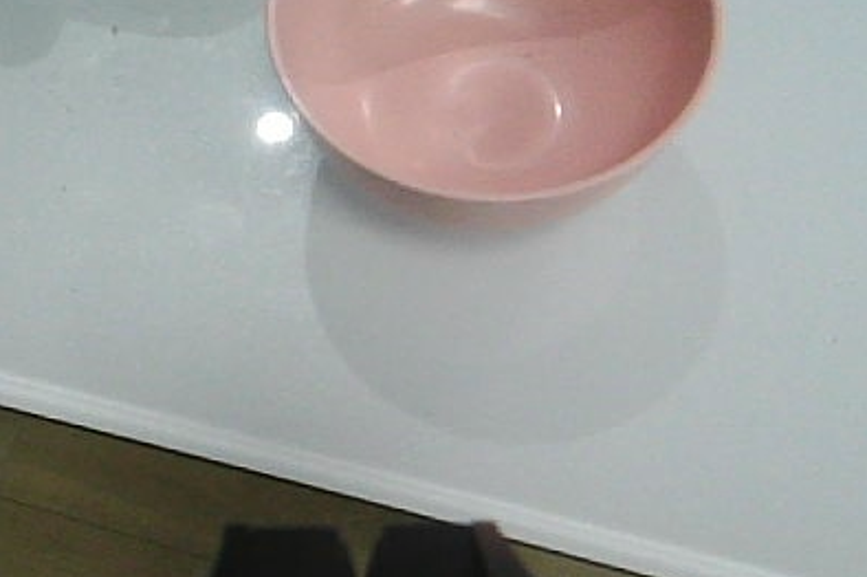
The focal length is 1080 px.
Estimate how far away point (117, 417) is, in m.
0.339
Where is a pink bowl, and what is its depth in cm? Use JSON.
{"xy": [496, 18], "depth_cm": 38.5}
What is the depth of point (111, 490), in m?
1.132
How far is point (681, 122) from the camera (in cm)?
30.0
